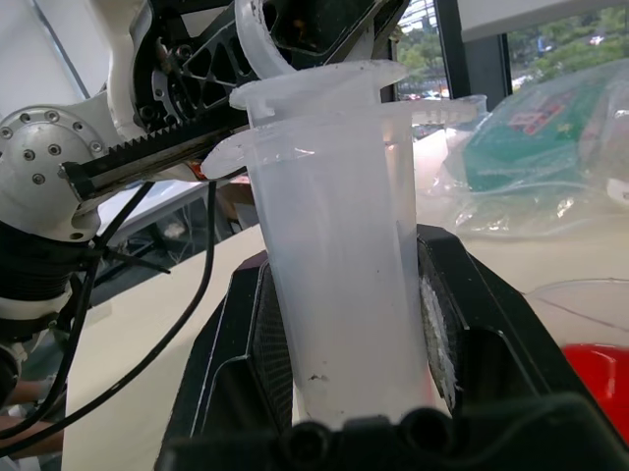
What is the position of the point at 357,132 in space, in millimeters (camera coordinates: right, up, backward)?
(9, 19, -71)

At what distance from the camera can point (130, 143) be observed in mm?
102

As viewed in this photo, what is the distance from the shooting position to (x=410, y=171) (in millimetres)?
78

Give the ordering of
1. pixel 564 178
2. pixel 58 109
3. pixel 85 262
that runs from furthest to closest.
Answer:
1. pixel 564 178
2. pixel 85 262
3. pixel 58 109

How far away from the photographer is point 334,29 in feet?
0.273

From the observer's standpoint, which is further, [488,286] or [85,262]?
[85,262]

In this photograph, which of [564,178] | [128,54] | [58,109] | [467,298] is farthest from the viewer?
[564,178]

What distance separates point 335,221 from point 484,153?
1.502 feet

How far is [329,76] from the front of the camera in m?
0.073

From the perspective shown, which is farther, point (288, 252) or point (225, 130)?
point (225, 130)

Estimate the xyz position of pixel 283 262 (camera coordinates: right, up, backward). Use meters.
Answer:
(-0.005, -0.006, -0.080)

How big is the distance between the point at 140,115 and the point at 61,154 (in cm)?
7.6

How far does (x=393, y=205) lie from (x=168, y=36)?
0.093 metres

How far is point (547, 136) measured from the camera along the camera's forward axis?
0.444 m

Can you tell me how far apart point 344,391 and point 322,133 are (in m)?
0.055

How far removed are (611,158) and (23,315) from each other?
0.520 m

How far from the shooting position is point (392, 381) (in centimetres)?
8.5

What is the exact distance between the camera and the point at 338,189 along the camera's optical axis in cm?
7.3

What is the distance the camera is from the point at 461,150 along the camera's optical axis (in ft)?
1.637

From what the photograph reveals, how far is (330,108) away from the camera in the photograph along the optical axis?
0.247 ft

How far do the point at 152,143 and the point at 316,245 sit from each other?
2.21 inches

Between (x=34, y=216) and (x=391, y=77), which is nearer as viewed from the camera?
(x=391, y=77)

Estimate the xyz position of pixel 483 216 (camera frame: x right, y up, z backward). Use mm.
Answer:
(188, 20, -421)
